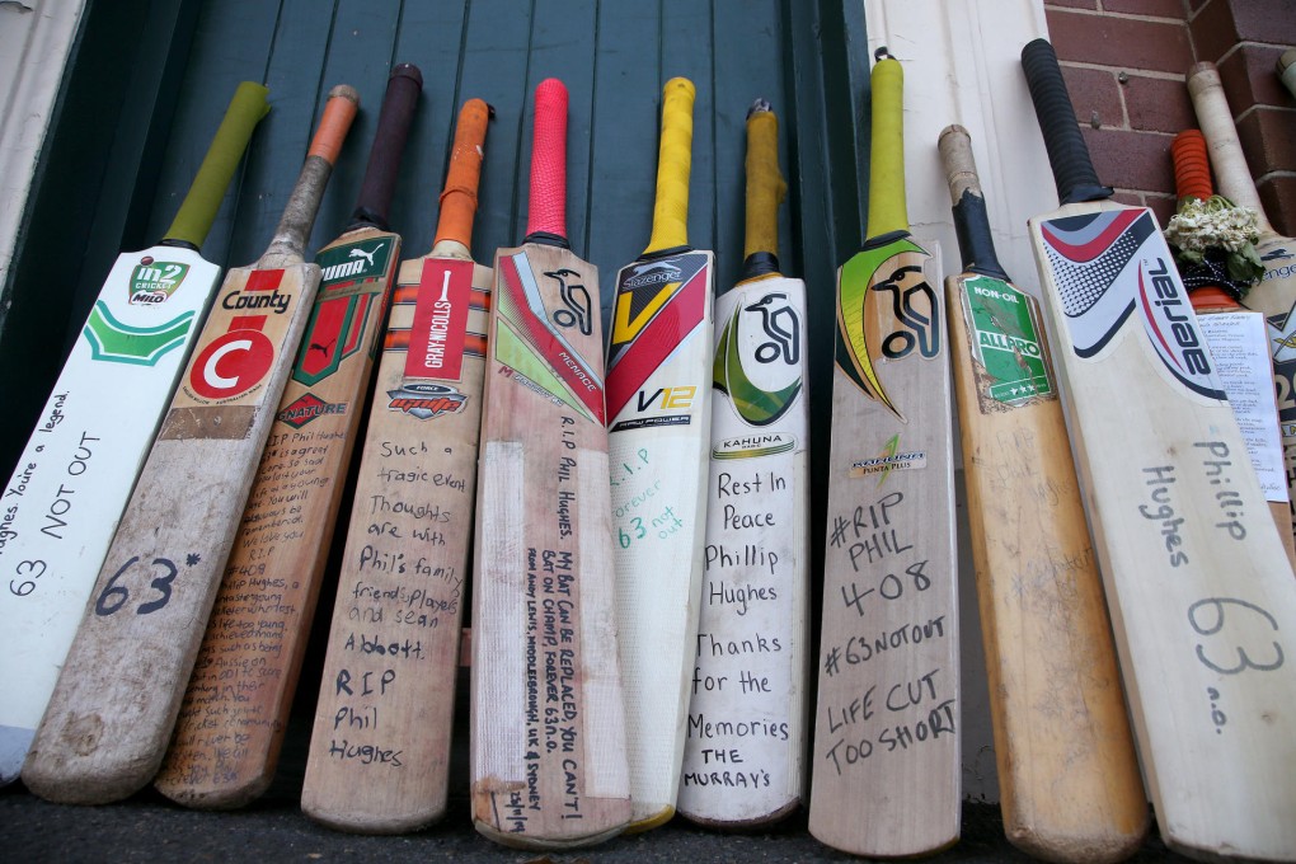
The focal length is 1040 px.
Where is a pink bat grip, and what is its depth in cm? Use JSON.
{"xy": [548, 160], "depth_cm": 173.7}
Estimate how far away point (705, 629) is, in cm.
138.1
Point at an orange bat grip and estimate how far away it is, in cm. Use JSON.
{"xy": [464, 175], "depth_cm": 174.0}
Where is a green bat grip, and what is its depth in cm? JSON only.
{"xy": [887, 149], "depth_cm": 165.3}
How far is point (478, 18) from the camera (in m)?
2.067
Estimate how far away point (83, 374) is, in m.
1.498
